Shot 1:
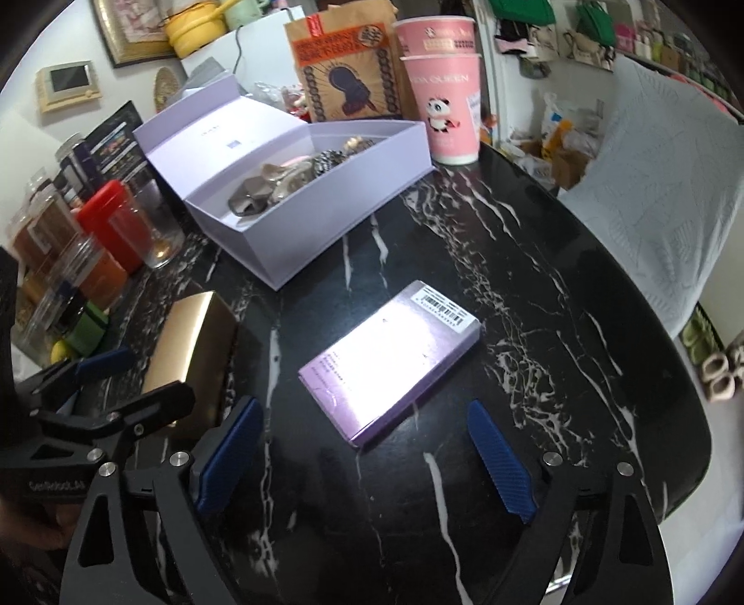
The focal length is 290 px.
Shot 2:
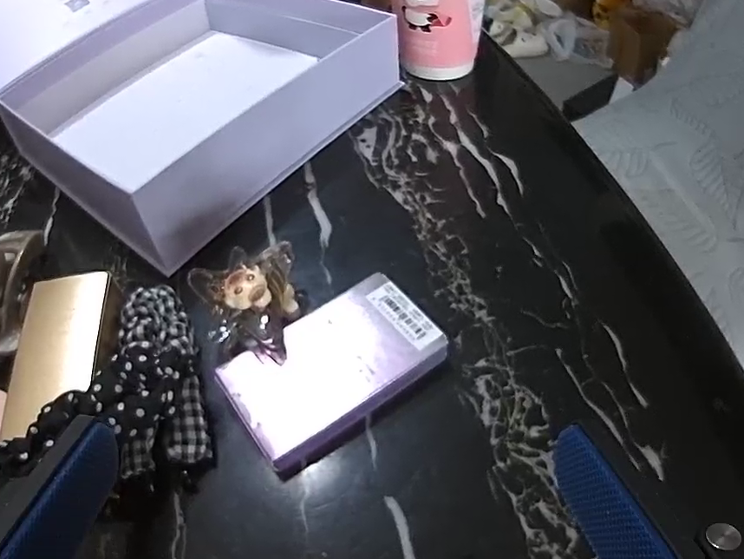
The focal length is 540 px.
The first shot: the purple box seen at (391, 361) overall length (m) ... 0.090
